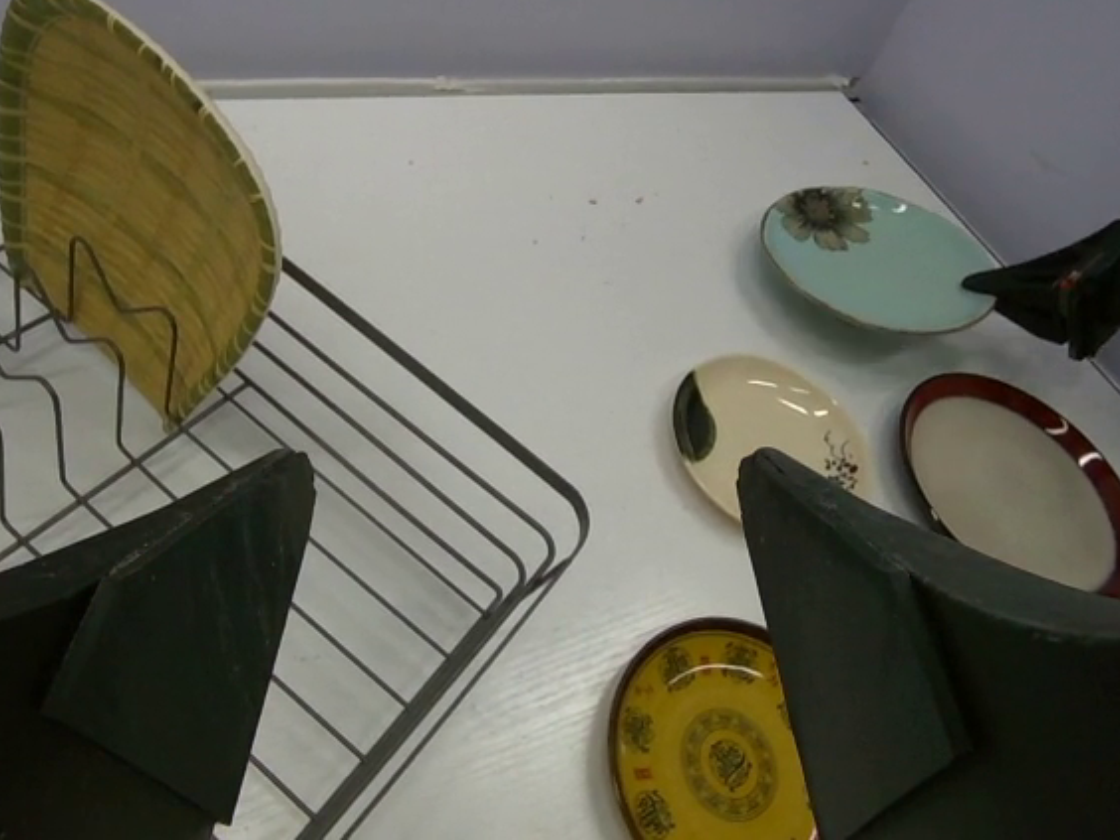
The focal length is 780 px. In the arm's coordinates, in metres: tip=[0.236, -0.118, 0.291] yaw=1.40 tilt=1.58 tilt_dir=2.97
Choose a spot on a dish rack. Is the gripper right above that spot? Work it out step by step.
Dish rack: at (445, 531)
Going straight down, the gripper lands at: (403, 745)
Offset right in the image: about 0.015 m
Offset up in the image: about 0.130 m
Image right, in the arm's axes = (cos(yaw), sin(yaw)) = (cos(1.40), sin(1.40)) = (0.170, 0.985)
Image up, in the arm's axes = (-sin(yaw), cos(yaw)) = (-0.985, 0.170)
Move = offset right * image right + offset up * image up = 0.015 * (0.170, 0.985) + 0.130 * (-0.985, 0.170) = (-0.126, 0.037) m
Target = tip + move = (0.236, -0.118) + (-0.126, 0.037) = (0.110, -0.081) m
Distance to move = sqrt((-0.126)^2 + 0.037^2) = 0.131 m
Lined up (within 0.02 m)? 0.131 >= 0.02, so no
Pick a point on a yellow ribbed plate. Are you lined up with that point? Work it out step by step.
Yellow ribbed plate: at (120, 159)
Going straight down, the gripper lands at: (403, 745)
Offset right in the image: about -0.167 m
Offset up in the image: about 0.224 m
Image right, in the arm's axes = (cos(yaw), sin(yaw)) = (cos(1.40), sin(1.40)) = (0.170, 0.985)
Image up, in the arm's axes = (-sin(yaw), cos(yaw)) = (-0.985, 0.170)
Move = offset right * image right + offset up * image up = -0.167 * (0.170, 0.985) + 0.224 * (-0.985, 0.170) = (-0.249, -0.126) m
Target = tip + move = (0.236, -0.118) + (-0.249, -0.126) = (-0.013, -0.244) m
Distance to move = sqrt((-0.249)^2 + (-0.126)^2) = 0.279 m
Lined up (within 0.02 m)? 0.279 >= 0.02, so no
